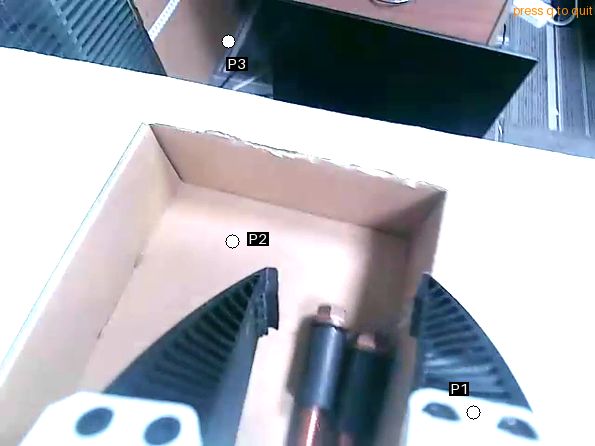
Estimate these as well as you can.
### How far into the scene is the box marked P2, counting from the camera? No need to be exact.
Estimated at 9 in.

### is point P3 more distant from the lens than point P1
Yep

